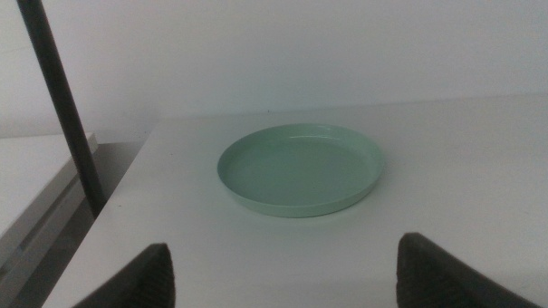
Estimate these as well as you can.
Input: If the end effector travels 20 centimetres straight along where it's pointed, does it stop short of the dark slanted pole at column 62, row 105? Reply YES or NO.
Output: YES.
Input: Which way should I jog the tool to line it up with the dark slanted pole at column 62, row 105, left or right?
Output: Left.
